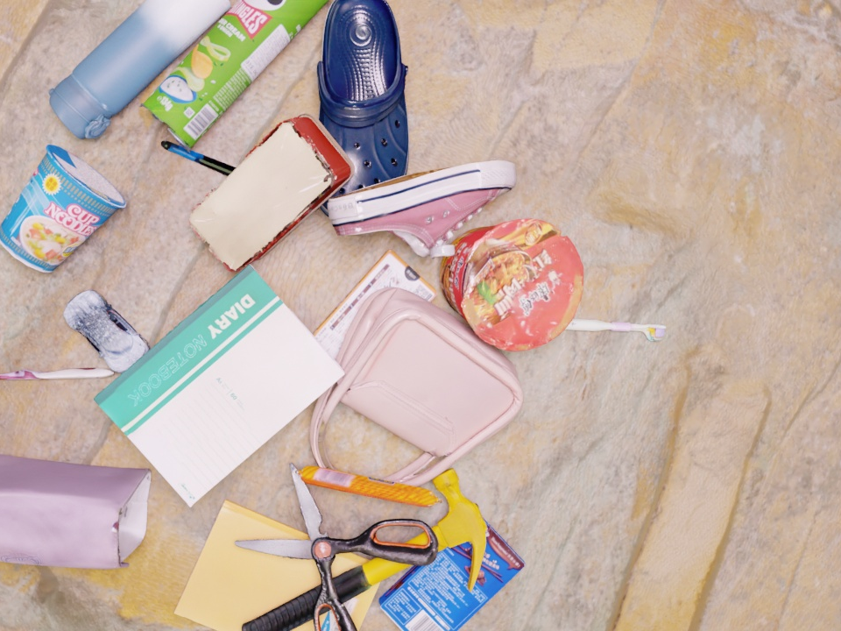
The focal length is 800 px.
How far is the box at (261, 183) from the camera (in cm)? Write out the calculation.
Edges: (208, 246), (333, 138)
Actual size across the line of sight ~ 17.3 cm
Size in pixels = sqrt((333 - 208)**2 + (246 - 138)**2) = 165 px
Depth = focal length * actual size / size in pixels = 800 * 17.3 / 165 = 83.9 cm
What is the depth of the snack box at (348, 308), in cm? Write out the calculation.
Edges: (414, 269), (334, 357)
Actual size across the line of sight ~ 13.5 cm
Size in pixels = sqrt((414 - 334)**2 + (357 - 269)**2) = 119 px
Depth = focal length * actual size / size in pixels = 800 * 13.5 / 119 = 90.8 cm
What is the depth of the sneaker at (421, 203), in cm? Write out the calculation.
Edges: (328, 219), (515, 181)
Actual size across the line of sight ~ 20.1 cm
Size in pixels = sqrt((515 - 328)**2 + (219 - 181)**2) = 191 px
Depth = focal length * actual size / size in pixels = 800 * 20.1 / 191 = 84.2 cm
